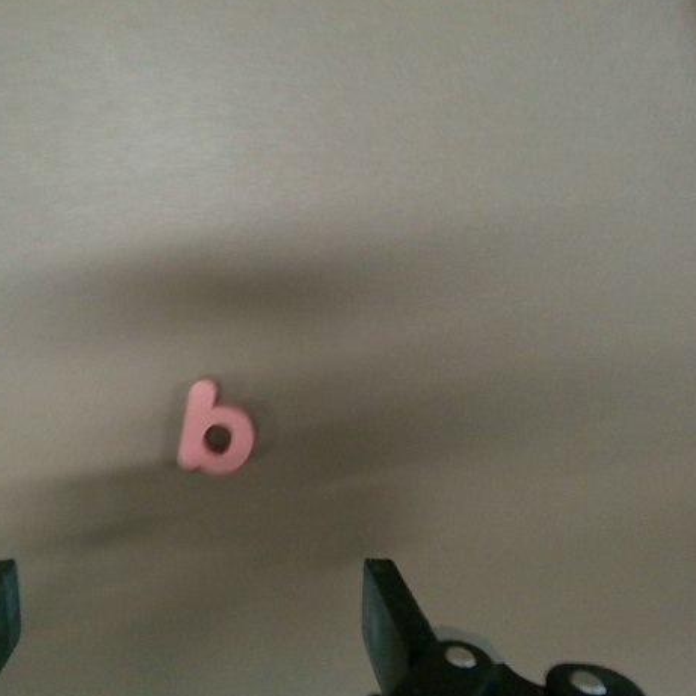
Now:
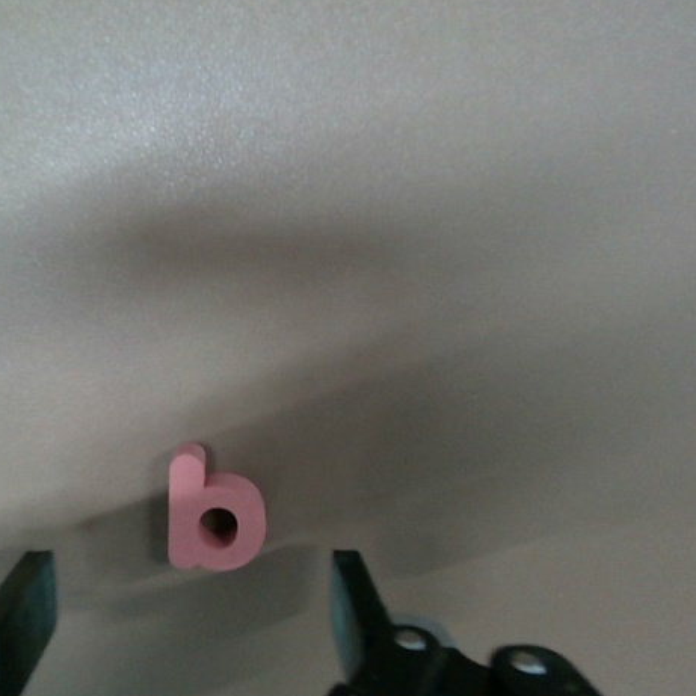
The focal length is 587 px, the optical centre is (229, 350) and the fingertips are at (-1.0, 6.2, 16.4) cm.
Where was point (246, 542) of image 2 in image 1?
[237, 454]
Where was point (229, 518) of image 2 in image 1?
[226, 433]
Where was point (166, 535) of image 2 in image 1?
[179, 440]
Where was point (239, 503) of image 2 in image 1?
[235, 424]
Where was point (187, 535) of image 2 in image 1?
[195, 442]
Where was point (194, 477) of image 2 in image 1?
[205, 400]
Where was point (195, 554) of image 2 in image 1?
[198, 457]
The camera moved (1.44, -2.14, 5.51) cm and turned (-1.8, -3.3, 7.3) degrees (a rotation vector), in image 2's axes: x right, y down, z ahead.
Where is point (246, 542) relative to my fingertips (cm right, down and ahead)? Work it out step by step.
Match in image 1: (237, 454)
Lens distortion: small
With the camera's turn undone = (237, 454) rotated by (1.8, 3.3, -7.3) degrees = (283, 431)
Disparity in y = 431 − 542 = -111 px
Pixels from centre = 431 − 350 = 81 px
Depth = (focal length × move down − pixels from centre × move ahead) / disparity = (587 × (-2.14) − 81 × 5.51) / (-111) = (-1256.18 − 446.31) / (-111) = -1702.49 / (-111) = 15.3 cm
Right of the camera = (x − centre x) × depth / focal length = (246 − 229) × 15.3 / 587 = 0.4 cm
Down from the camera = (y − centre y) × depth / focal length = (542 − 350) × 15.3 / 587 = 5.0 cm
From the fingertips = (right, down, depth) − fingertips = (0.4, 5.0, 15.3) − (-1.0, 6.2, 16.4) = (1.4, -1.2, -1.1) cm
Between the fingers? maybe
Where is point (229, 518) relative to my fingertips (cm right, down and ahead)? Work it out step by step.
Match in image 1: (226, 433)
Lens distortion: small
With the camera's turn undone = (226, 433) rotated by (1.8, 3.3, -7.3) degrees = (269, 412)
Disparity in y = 412 − 518 = -106 px
Pixels from centre = 412 − 350 = 62 px
Depth = (focal length × move down − pixels from centre × move ahead) / disparity = (587 × (-2.14) − 62 × 5.51) / (-106) = (-1256.18 − 341.62) / (-106) = -1597.8 / (-106) = 15.1 cm
Right of the camera = (x − centre x) × depth / focal length = (229 − 229) × 15.1 / 587 = 0.0 cm
Down from the camera = (y − centre y) × depth / focal length = (518 − 350) × 15.1 / 587 = 4.3 cm
From the fingertips = (right, down, depth) − fingertips = (0.0, 4.3, 15.1) − (-1.0, 6.2, 16.4) = (1.0, -1.9, -1.3) cm
Between the fingers? no
